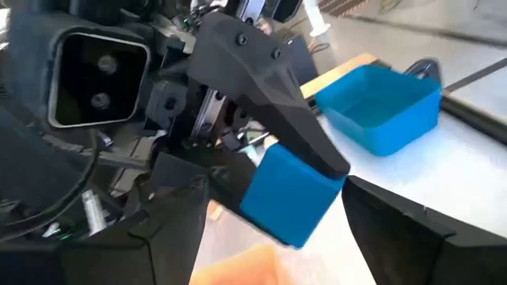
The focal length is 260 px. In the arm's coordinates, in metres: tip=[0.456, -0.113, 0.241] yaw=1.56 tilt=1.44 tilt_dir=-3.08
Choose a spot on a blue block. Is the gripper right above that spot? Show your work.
Blue block: at (291, 195)
Where the gripper would land: (277, 185)
Gap right in the image ≈ 0.004 m
Gap up in the image ≈ -0.008 m
Image right, in the arm's axes = (cos(yaw), sin(yaw)) = (cos(1.56), sin(1.56)) = (0.011, 1.000)
Image up, in the arm's axes = (-sin(yaw), cos(yaw)) = (-1.000, 0.011)
Move = gap right × image right + gap up × image up = 0.004 × (0.011, 1.000) + (-0.008) × (-1.000, 0.011) = (0.008, 0.004) m
New position = tip + move = (0.456, -0.113) + (0.008, 0.004) = (0.464, -0.109) m
Length of the move = √(0.008² + 0.004²) = 0.009 m
Lined up (within 0.02 m)? 0.009 < 0.02, so yes
